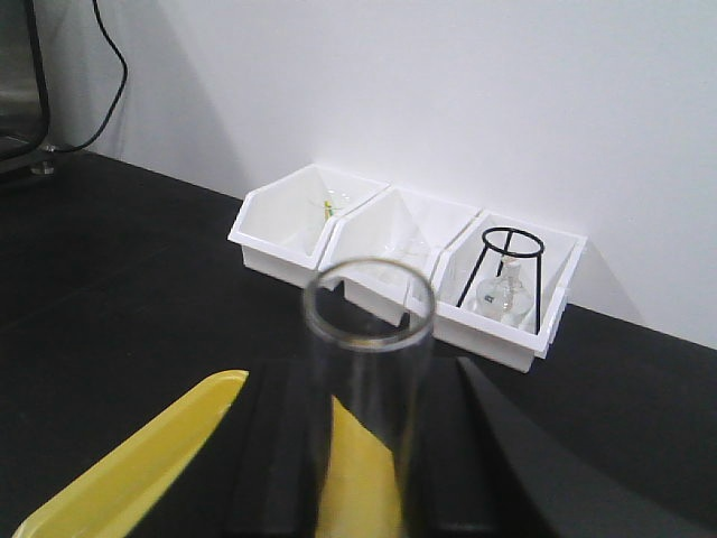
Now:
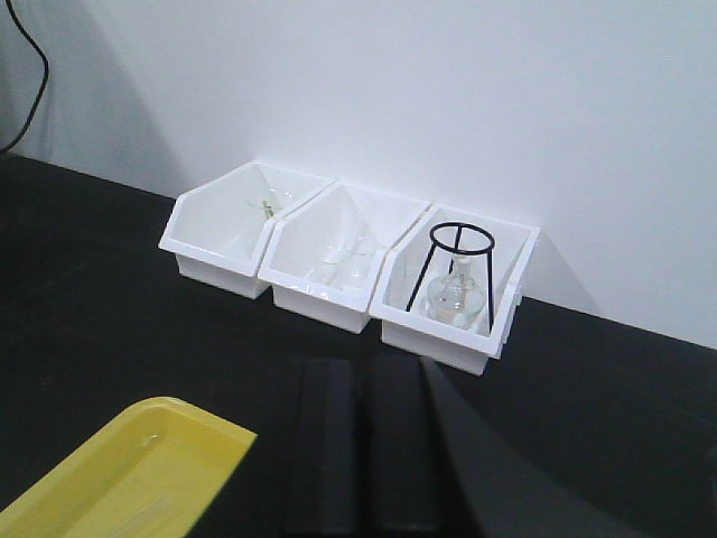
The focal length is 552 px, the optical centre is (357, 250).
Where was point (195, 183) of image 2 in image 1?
[258, 182]
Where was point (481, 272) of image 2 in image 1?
[528, 276]
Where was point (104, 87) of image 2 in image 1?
[178, 92]
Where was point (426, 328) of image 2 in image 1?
[477, 324]
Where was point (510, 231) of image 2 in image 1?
[557, 238]
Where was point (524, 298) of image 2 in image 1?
[568, 305]
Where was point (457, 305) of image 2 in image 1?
[505, 305]
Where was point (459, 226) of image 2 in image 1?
[510, 231]
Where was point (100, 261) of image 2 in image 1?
[171, 250]
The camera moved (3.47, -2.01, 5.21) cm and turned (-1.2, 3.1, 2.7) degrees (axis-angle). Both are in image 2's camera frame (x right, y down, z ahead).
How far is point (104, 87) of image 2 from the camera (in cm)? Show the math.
Same point in image 1: (178, 92)
Lens distortion: small
Corrected for the turn = (178, 92) rotated by (1.2, -3.1, -2.7) degrees = (135, 86)
Shift in x = 135 - 104 = 31 px
Pixels from centre = 135 - 357 = -222 px
Depth = (focal length * move right - pixels from centre * move ahead) / shift = (552 * 3.47 - (-222) * 5.21) / 31 = (1915.44 - (-1156.62)) / 31 = 3072.06 / 31 = 99.1 cm
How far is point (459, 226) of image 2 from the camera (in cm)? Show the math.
Same point in image 1: (510, 231)
Lens distortion: small
Corrected for the turn = (510, 231) rotated by (1.2, -3.1, -2.7) degrees = (477, 213)
Shift in x = 477 - 459 = 18 px
Pixels from centre = 477 - 357 = 120 px
Depth = (focal length * move right - pixels from centre * move ahead) / shift = (552 * 3.47 - 120 * 5.21) / 18 = (1915.44 - 625.2) / 18 = 1290.24 / 18 = 71.7 cm
